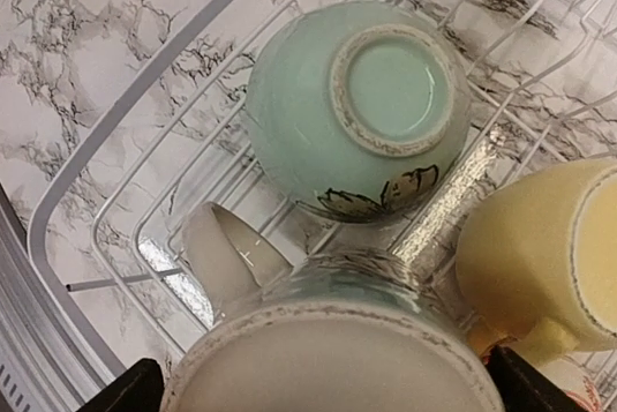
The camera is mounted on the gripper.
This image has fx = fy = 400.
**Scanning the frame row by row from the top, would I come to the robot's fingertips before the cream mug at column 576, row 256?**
no

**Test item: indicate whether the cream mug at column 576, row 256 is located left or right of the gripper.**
right

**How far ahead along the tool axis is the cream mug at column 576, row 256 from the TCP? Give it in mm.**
15 mm

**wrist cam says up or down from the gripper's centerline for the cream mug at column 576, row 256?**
up

